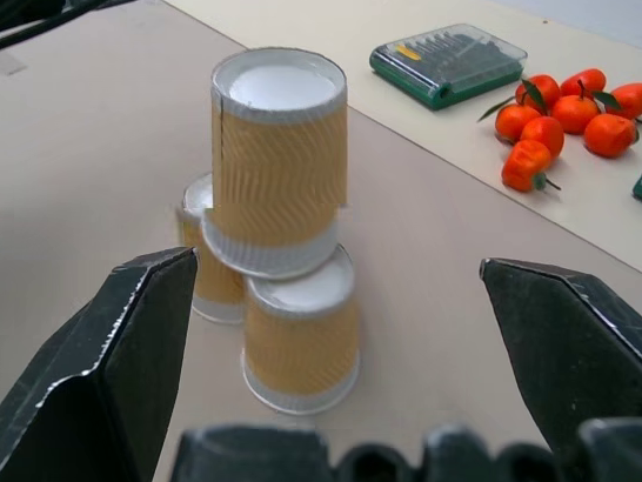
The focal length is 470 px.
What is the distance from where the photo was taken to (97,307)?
6.6 centimetres

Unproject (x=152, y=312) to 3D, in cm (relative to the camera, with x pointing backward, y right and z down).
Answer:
(-7.1, -2.6, 1.1)

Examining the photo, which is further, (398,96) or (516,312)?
(398,96)

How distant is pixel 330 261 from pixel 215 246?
2.24 inches

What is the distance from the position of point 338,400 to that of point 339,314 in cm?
6.4

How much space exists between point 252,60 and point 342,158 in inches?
2.24

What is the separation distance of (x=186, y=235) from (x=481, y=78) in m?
0.393

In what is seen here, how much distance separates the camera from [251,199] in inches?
7.59

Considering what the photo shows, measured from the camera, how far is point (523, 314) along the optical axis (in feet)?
0.283

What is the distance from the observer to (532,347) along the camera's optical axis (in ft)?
0.274

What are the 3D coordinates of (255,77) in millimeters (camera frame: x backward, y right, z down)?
(-189, -27, -67)

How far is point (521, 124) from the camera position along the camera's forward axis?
42.5 centimetres

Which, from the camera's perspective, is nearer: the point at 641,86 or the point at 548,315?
the point at 548,315

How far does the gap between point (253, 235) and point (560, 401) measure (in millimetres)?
147

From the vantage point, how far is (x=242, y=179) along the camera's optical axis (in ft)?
0.620

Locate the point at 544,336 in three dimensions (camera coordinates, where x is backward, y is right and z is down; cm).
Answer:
(-7.9, 3.8, 1.6)

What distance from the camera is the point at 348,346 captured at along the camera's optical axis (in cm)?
24.2

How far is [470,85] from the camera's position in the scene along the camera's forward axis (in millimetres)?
501

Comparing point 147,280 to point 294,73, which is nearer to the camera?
point 147,280

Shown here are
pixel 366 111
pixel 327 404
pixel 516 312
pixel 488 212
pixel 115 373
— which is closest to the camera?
pixel 115 373

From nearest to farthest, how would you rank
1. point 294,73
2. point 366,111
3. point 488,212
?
1. point 294,73
2. point 488,212
3. point 366,111

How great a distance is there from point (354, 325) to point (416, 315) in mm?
75

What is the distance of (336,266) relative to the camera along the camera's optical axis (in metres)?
0.230
